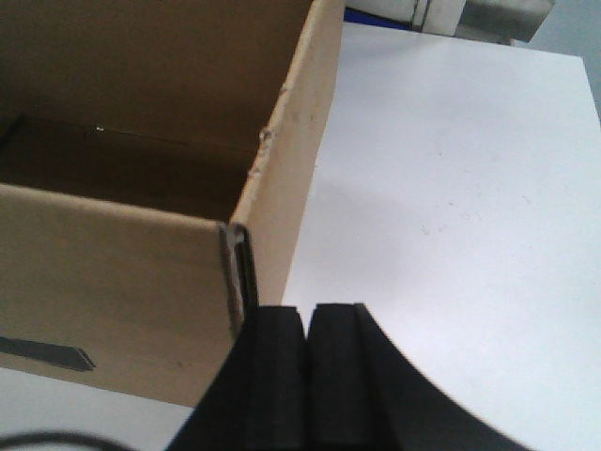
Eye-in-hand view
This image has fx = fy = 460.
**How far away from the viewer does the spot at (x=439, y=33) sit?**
Depth: 67.8 cm.

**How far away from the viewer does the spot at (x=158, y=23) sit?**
Depth: 40.0 cm.

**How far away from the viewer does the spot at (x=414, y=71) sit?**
Depth: 62.3 cm.

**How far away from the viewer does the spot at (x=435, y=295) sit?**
Depth: 43.6 cm.

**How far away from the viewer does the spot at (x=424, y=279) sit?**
Depth: 44.5 cm.

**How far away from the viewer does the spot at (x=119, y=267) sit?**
Depth: 18.7 cm.

